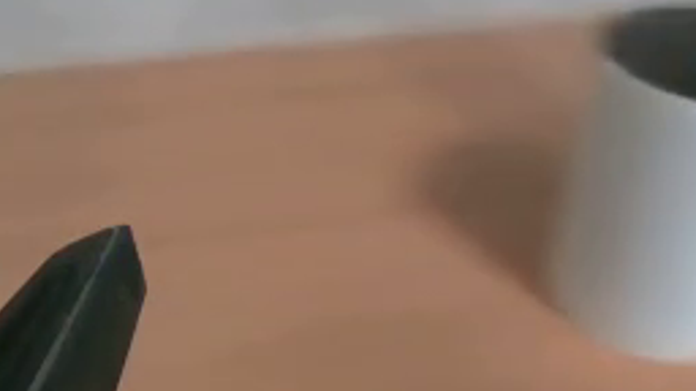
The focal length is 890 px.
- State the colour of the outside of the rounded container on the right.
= The outside of the container is white.
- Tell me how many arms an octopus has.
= An octopus has eight arms.
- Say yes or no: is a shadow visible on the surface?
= Yes, a shadow is visible.
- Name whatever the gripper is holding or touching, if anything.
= Nothing visible
- How far away does the spot at x=678, y=199 sit from the point where this was shot, in centimeters? Leave out the unit.
= 51.1
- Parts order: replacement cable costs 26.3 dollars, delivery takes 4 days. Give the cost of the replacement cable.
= 26.3 dollars
